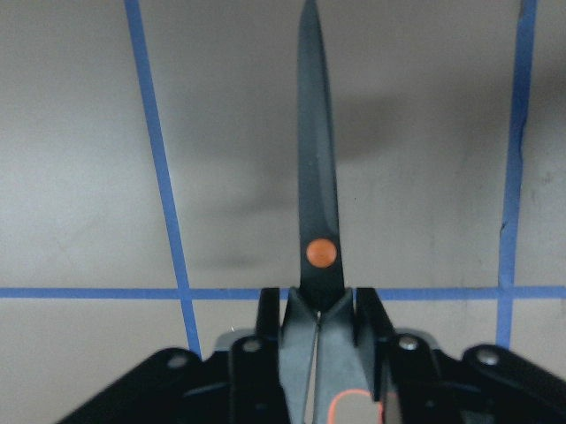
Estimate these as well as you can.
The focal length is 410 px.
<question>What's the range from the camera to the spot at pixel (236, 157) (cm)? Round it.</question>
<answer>28</answer>
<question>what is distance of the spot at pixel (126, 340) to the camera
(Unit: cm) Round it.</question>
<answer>34</answer>
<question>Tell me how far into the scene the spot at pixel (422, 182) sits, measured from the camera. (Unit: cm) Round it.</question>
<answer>27</answer>
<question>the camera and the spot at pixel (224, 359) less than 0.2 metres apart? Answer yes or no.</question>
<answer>yes</answer>
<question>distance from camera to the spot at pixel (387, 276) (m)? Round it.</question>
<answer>0.29</answer>
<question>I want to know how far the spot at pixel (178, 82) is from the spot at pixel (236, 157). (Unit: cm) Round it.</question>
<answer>6</answer>
